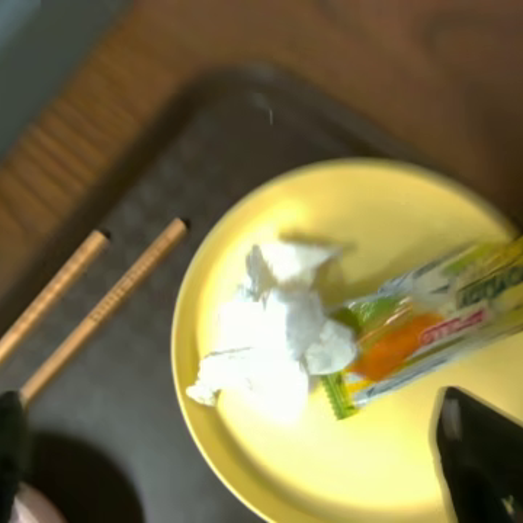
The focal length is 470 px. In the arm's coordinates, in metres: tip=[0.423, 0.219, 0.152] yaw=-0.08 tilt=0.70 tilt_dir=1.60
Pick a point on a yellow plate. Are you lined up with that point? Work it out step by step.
Yellow plate: at (324, 469)
Going straight down, the gripper lands at: (248, 406)
Offset right in the image ~ 0.036 m
Offset up in the image ~ -0.029 m
Image right, in the arm's axes = (cos(yaw), sin(yaw)) = (cos(-0.08), sin(-0.08)) = (0.997, -0.080)
Image up, in the arm's axes = (-sin(yaw), cos(yaw)) = (0.080, 0.997)
Move = offset right * image right + offset up * image up = 0.036 * (0.997, -0.080) + (-0.029) * (0.080, 0.997) = (0.034, -0.032) m
Goal = tip + move = (0.423, 0.219) + (0.034, -0.032) = (0.457, 0.187) m
Distance to move = sqrt(0.034**2 + (-0.032)**2) = 0.047 m
Lined up (within 0.02 m)? 0.047 >= 0.02, so no
